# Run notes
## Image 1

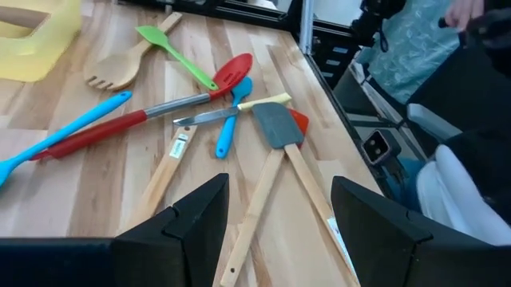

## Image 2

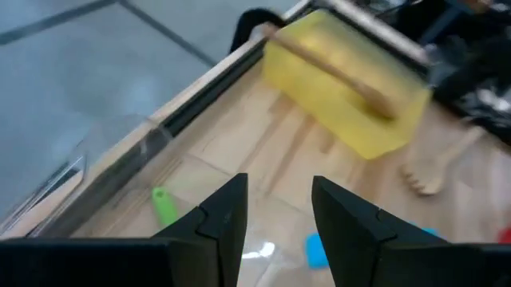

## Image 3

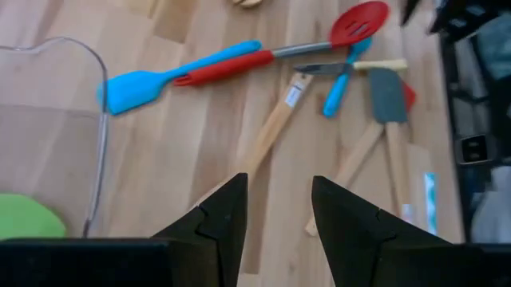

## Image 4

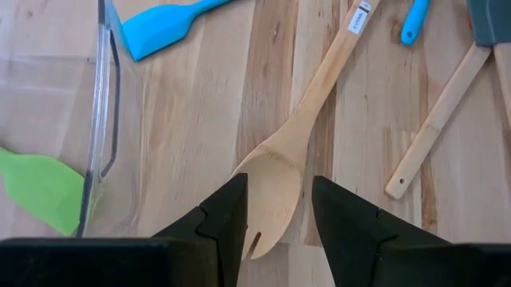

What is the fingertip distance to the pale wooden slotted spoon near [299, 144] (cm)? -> 12.1
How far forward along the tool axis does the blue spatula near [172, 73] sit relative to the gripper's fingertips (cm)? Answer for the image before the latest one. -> 21.6
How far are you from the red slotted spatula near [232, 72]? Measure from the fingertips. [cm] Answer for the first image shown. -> 36.6
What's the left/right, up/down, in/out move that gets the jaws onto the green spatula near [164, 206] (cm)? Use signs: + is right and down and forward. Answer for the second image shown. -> (-11.4, 10.5, 15.0)
